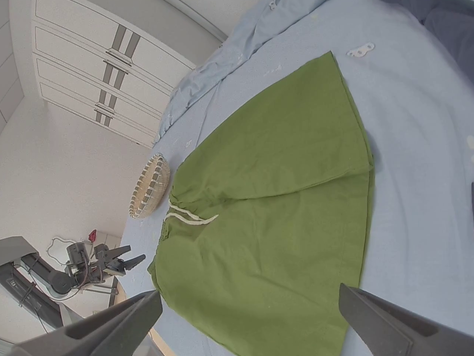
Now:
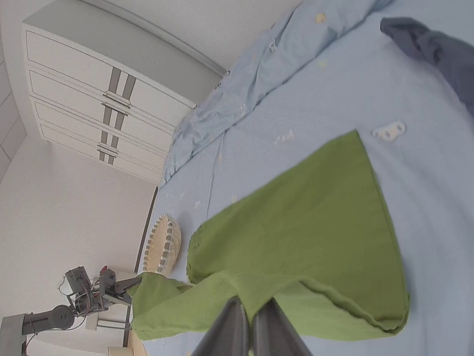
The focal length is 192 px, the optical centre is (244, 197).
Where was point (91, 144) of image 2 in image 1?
[89, 104]
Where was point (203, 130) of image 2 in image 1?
[201, 82]
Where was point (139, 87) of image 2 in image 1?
[142, 45]
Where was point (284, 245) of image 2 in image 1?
[261, 142]
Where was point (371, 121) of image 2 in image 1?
[345, 46]
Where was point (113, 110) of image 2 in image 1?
[114, 68]
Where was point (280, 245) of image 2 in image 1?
[257, 144]
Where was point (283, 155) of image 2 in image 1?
[269, 83]
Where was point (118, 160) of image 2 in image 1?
[114, 122]
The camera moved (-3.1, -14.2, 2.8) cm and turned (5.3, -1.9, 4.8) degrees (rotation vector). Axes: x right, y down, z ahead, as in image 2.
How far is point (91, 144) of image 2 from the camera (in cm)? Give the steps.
Same point in image 1: (89, 104)
Lens distortion: too large to triangulate
Depth by eye ≈ 177.5 cm
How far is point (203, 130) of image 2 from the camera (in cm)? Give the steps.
Same point in image 1: (201, 82)
Lens distortion: too large to triangulate
Depth by eye ≈ 82.8 cm
